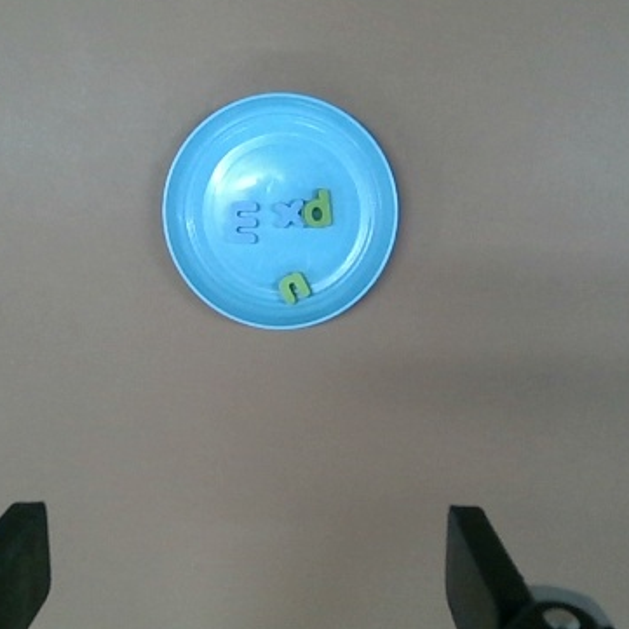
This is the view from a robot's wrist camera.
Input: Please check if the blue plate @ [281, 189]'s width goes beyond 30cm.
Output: no
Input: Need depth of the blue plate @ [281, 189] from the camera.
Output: 0.585m from the camera.
